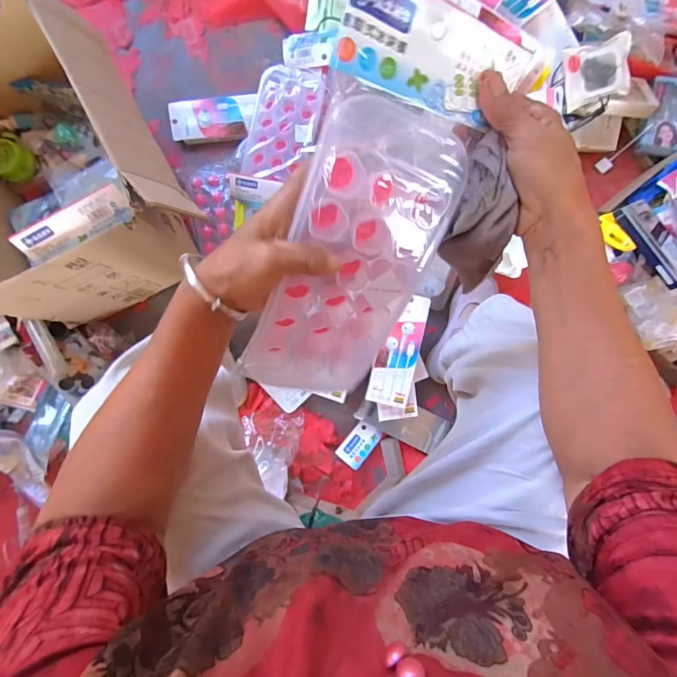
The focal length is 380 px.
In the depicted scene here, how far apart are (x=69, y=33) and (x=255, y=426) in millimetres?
684

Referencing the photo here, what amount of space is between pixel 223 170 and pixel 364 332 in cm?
56.3

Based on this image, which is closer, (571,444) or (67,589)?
(67,589)

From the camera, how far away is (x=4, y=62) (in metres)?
0.584

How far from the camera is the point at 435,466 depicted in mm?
400

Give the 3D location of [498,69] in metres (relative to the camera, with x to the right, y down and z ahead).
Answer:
(0.110, -0.184, 0.246)

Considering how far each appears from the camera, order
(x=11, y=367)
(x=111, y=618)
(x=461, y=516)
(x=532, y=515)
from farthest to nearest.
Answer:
1. (x=11, y=367)
2. (x=461, y=516)
3. (x=532, y=515)
4. (x=111, y=618)

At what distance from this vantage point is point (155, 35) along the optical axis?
0.753 meters

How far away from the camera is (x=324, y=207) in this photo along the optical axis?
259mm

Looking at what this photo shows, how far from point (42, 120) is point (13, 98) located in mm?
45

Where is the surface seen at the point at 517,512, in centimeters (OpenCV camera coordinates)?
(16.1, 15.4, 33.8)

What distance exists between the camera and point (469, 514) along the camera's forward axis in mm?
363

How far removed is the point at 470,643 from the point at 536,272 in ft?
0.799

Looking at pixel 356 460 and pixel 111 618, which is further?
pixel 356 460

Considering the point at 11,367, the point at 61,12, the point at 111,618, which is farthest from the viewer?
the point at 11,367

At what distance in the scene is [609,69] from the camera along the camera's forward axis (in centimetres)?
62.4

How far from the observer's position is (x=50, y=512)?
0.253 m

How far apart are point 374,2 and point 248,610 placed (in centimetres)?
34.4

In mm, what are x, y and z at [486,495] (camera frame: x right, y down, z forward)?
(140, 147, 356)

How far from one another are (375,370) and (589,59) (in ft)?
2.166

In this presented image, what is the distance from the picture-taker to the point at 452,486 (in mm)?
380

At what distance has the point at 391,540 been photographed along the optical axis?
11.27 inches

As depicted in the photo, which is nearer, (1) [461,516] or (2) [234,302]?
(2) [234,302]
